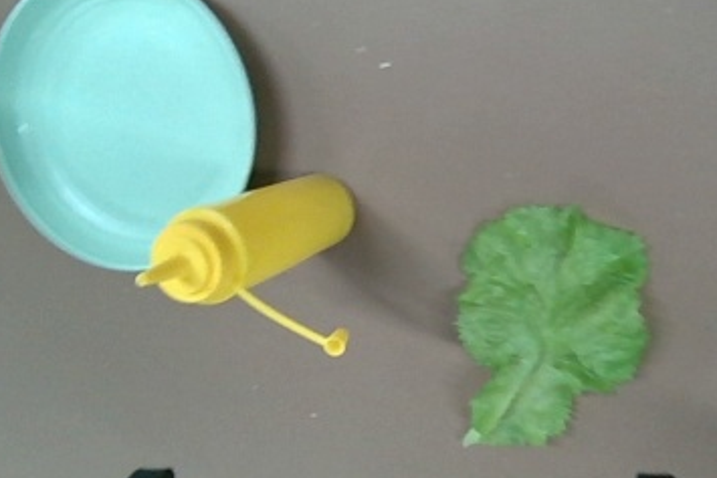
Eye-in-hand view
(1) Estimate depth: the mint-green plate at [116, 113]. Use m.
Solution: 0.524 m
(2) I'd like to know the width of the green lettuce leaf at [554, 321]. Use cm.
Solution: 11.2 cm
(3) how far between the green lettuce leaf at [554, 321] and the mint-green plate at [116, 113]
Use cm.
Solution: 32.1 cm
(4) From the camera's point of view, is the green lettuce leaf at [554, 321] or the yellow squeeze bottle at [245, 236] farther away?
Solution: the green lettuce leaf
